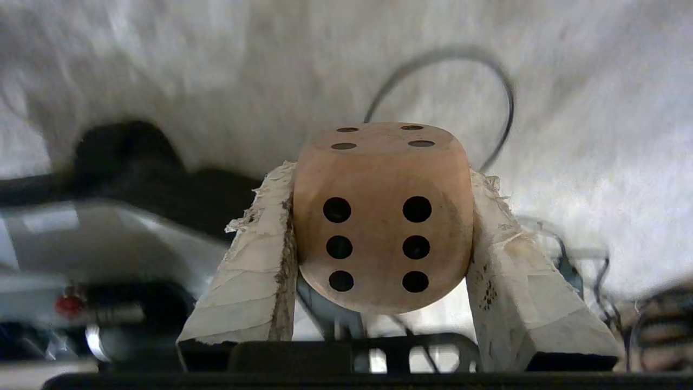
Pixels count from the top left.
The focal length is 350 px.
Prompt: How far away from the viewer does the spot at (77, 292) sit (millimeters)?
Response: Roughly 353 millimeters from the viewpoint.

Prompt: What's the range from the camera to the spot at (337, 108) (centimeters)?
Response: It's about 49.6 centimeters away.

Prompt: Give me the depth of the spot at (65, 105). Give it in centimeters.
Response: That's 50.1 centimeters.

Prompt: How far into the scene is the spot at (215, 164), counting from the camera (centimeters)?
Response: The depth is 55.2 centimeters.

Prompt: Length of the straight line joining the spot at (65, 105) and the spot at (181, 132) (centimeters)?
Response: Around 16.4 centimeters.

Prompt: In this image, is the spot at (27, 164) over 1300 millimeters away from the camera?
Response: Nope.

